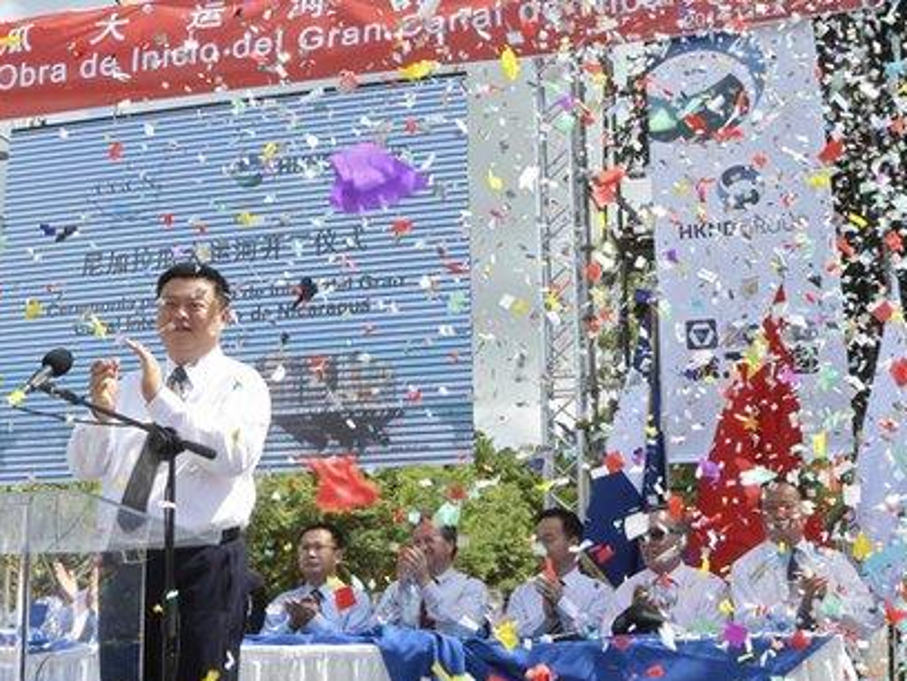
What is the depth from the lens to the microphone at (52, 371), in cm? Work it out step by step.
Edges: (26, 387), (72, 352)
Real span across the line of sight ≈ 12.6 cm
Span in the image = sqrt((72 - 26)^2 + (387 - 352)^2) = 58 px
Focal length ≈ 1320 px
Distance from the camera = focal length * real span / span in the image = 1320 * 12.6 / 58 = 286.8 cm
